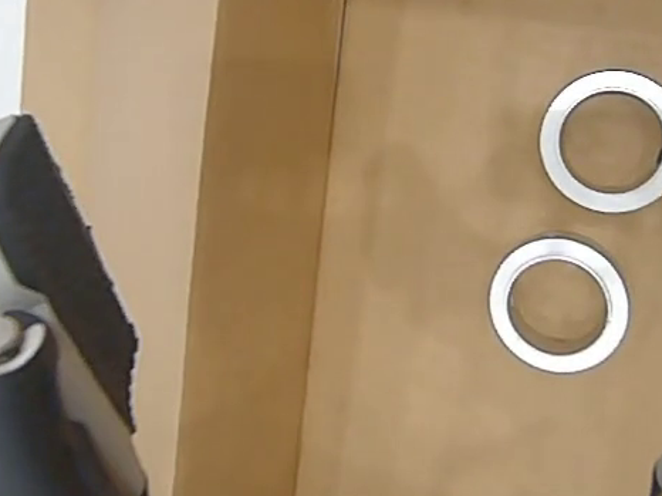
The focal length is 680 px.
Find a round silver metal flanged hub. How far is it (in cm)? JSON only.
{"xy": [612, 81], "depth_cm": 23.3}
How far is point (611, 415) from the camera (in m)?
0.253
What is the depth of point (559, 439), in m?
0.261
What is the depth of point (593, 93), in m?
0.235
